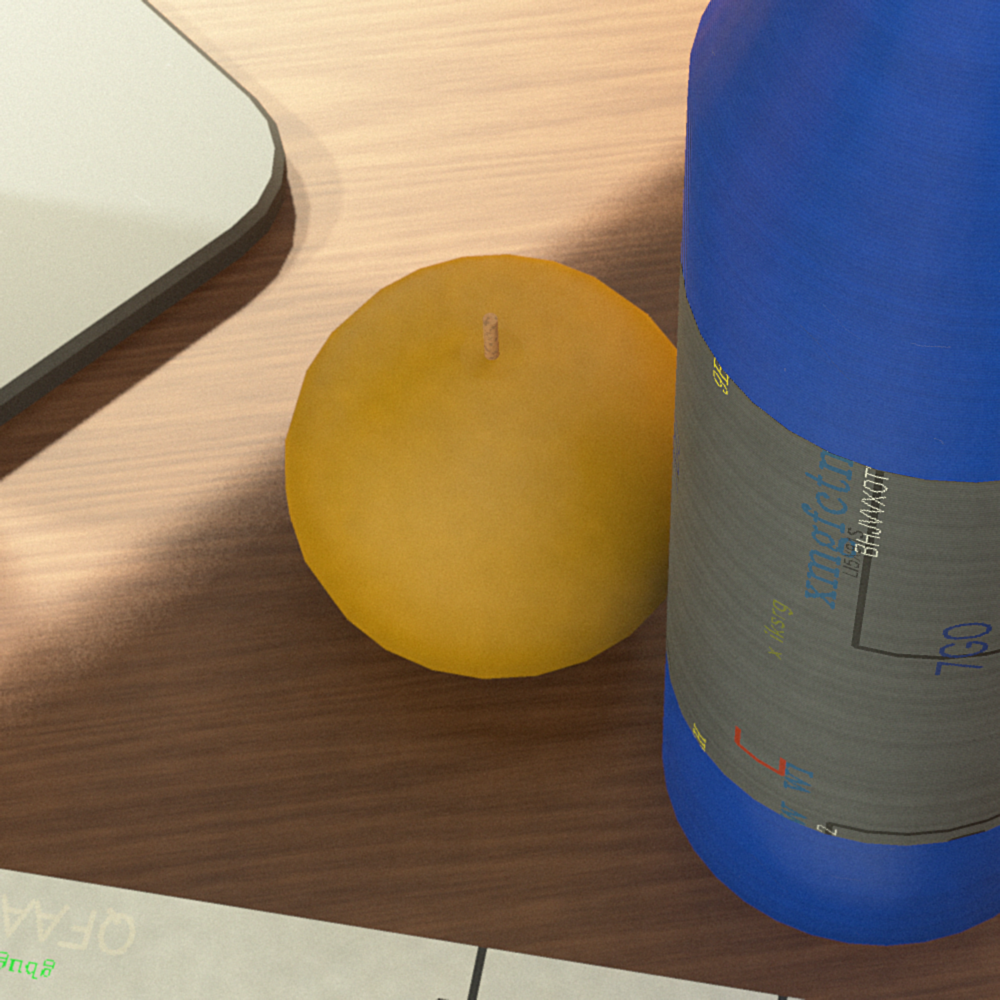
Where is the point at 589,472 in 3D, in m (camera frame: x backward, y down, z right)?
(-0.513, -0.005, 0.015)

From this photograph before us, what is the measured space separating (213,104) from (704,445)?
0.219 meters

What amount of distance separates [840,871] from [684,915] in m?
0.038

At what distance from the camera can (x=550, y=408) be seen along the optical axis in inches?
20.23

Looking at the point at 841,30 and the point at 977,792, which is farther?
the point at 977,792

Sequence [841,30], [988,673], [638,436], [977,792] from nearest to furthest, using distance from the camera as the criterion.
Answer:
[841,30] < [988,673] < [977,792] < [638,436]

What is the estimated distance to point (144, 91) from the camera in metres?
0.629

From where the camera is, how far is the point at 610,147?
0.631 m

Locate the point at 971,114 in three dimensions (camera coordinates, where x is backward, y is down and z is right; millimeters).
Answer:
(-361, -46, 56)

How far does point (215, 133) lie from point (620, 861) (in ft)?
0.586

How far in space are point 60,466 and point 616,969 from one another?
150mm

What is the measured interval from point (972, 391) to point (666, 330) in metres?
0.219

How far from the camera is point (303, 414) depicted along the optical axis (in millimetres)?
534

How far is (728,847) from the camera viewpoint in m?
0.528

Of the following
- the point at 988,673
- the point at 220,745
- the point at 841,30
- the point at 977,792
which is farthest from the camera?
the point at 220,745

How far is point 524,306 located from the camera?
525mm

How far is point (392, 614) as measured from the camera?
1.726 ft

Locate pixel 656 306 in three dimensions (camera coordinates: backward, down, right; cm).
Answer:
(-60.9, -3.9, 3.1)

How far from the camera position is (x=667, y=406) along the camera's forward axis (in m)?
0.526

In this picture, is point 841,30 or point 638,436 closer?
point 841,30

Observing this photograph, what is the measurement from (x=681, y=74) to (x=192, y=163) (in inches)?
4.13

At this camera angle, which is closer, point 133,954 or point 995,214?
point 995,214

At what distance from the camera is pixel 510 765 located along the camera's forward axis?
0.555m
